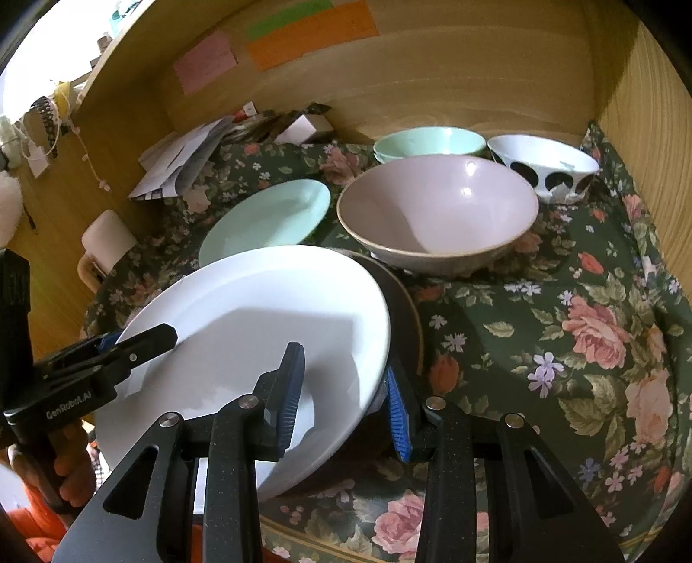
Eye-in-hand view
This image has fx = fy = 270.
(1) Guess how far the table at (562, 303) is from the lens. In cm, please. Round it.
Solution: 14
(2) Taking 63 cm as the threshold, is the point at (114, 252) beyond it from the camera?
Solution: no
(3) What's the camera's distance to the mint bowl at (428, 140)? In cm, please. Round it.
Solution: 33
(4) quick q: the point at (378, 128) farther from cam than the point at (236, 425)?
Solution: yes
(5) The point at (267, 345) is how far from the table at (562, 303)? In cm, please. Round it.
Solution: 20
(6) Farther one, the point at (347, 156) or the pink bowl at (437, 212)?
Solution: point at (347, 156)
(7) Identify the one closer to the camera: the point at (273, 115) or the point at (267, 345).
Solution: point at (267, 345)
